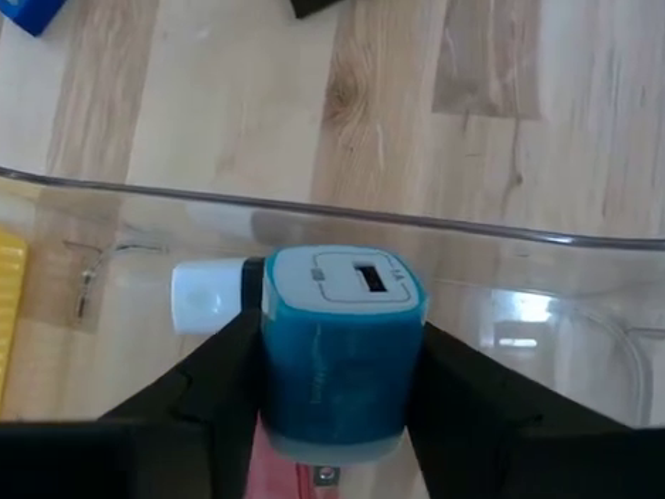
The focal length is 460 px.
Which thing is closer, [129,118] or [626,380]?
[626,380]

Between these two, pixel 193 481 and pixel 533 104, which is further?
pixel 533 104

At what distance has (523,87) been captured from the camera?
0.621 feet

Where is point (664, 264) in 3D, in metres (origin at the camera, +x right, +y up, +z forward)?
(0.117, -0.005, 0.176)

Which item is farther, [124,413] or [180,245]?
[180,245]

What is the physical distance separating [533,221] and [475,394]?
13.0 cm

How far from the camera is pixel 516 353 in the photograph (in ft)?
0.587

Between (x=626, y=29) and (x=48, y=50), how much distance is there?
0.849 feet

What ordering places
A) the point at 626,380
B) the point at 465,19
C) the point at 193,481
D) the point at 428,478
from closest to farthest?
1. the point at 193,481
2. the point at 428,478
3. the point at 626,380
4. the point at 465,19

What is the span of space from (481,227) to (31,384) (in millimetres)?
214

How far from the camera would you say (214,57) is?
0.686ft

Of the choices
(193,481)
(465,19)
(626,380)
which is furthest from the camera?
(465,19)

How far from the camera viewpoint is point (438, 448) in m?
0.081

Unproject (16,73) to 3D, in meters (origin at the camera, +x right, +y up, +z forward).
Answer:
(-0.164, 0.092, 0.222)

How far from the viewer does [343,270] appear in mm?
91

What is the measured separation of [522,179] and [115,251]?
177 mm

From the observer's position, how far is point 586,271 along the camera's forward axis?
17.9cm

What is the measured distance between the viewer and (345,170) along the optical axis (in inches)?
7.67

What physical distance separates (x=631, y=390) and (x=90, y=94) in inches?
10.29

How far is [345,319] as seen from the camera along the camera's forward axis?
7.7cm

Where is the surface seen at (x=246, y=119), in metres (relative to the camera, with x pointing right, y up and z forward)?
(-0.039, 0.058, 0.203)

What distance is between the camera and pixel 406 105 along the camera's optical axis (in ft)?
0.638
